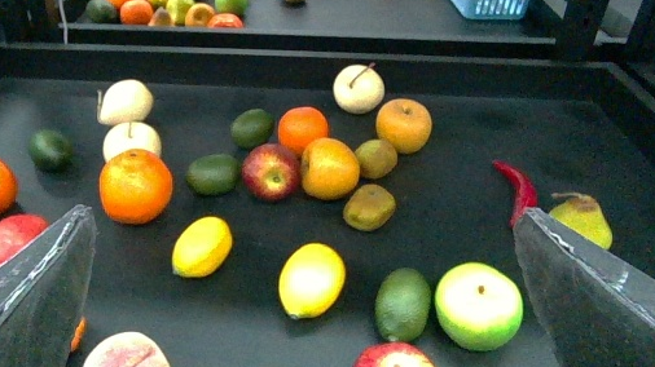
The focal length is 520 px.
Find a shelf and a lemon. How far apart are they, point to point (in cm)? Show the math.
Shelf: pixel (298, 60), depth ≈ 97.5 cm
Lemon: pixel (312, 279), depth ≈ 53.9 cm
Offset in the image plane ≈ 27.4 cm
Depth offset = 97.5 - 53.9 = 43.6 cm
Straight-line distance = √(offset in the image plane² + depth offset²) = √(27.4² + 43.6²) = 51.5 cm
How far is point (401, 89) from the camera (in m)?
0.98
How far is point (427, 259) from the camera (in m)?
0.63
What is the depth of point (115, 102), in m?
0.84
